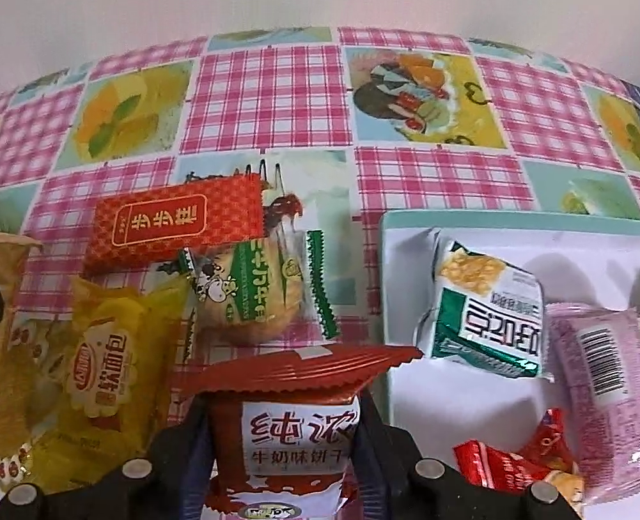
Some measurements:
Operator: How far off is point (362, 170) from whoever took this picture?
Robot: Around 25.2 centimeters
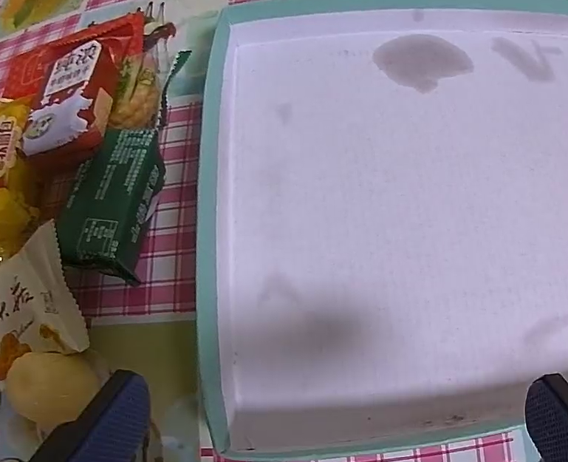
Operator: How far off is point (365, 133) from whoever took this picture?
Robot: Around 22.3 centimeters
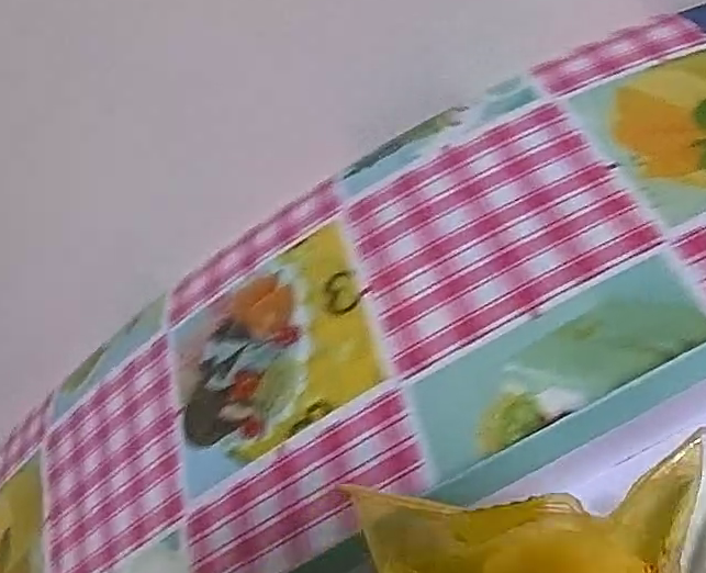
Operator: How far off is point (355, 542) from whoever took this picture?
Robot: Around 20.5 centimeters
